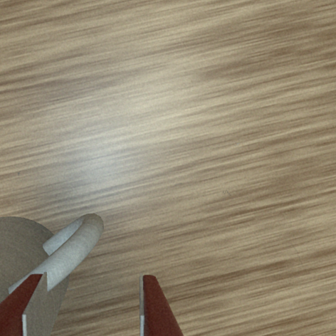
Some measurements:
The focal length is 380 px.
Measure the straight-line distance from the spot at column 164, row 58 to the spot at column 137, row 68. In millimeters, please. Looks like 17 millimeters.
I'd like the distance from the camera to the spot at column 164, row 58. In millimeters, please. About 223 millimeters from the camera.
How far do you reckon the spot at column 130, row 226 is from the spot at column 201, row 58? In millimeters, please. About 109 millimeters.
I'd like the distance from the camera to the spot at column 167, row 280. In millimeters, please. It's 232 millimeters away.
